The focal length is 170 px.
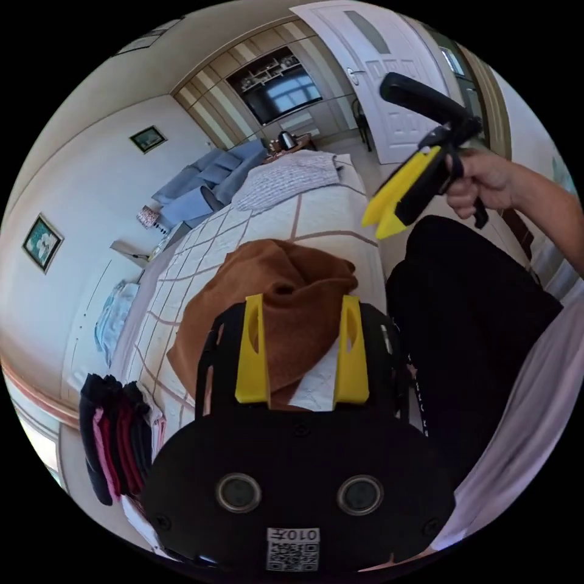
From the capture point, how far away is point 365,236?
342 mm

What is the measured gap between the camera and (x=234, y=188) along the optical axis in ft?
6.720

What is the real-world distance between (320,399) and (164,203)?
2.962 meters

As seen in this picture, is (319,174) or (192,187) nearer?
(319,174)

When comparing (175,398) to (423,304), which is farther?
(175,398)

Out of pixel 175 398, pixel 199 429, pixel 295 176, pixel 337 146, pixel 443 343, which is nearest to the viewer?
pixel 199 429

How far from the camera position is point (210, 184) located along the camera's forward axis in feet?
7.675

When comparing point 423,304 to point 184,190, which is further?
point 184,190

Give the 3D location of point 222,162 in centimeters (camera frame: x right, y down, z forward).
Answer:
(-135.5, -257.3, 247.8)

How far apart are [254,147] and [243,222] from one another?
349.4cm

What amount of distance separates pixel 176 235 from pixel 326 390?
100.77 inches

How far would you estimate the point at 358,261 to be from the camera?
0.307 m

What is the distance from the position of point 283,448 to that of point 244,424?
0.015 meters

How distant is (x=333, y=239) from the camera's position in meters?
0.356

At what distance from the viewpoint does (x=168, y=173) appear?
1989mm

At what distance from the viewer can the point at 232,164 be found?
2602 millimetres

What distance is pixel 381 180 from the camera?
55.18 inches

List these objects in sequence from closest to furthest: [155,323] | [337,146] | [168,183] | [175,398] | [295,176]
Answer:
[175,398] → [295,176] → [155,323] → [168,183] → [337,146]

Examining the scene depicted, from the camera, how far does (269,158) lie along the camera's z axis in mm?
1982

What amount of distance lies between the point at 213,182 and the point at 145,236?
4.749 ft

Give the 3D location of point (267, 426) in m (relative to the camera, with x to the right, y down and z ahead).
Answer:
(-0.009, 0.042, 0.047)

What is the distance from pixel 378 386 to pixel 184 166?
12.695ft

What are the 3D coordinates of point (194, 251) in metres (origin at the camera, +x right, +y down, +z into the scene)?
(-0.492, -0.233, 0.753)
